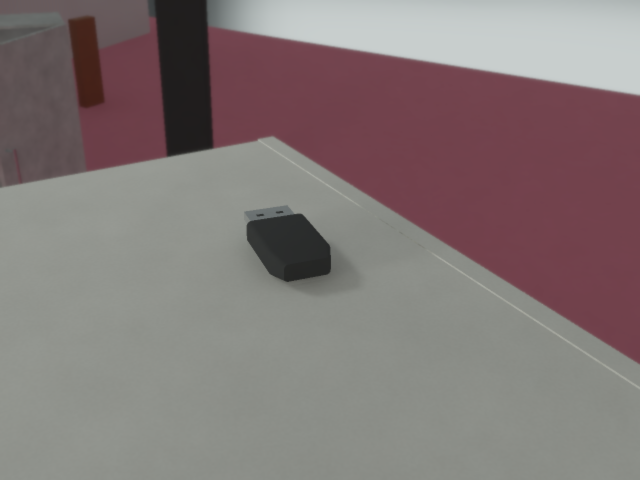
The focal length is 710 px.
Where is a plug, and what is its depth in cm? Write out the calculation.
Position in the image: (287, 243)
Endpoints: (253, 248), (323, 238)
Apparent size = sqrt((323 - 253)^2 + (248 - 238)^2) = 71 px
Physical size ≈ 2.0 cm
Depth = focal length * physical size / apparent size = 710 * 2.0 / 71 = 20.0 cm
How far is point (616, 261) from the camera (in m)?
2.51
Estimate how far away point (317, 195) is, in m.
0.24
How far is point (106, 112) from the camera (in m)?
3.83
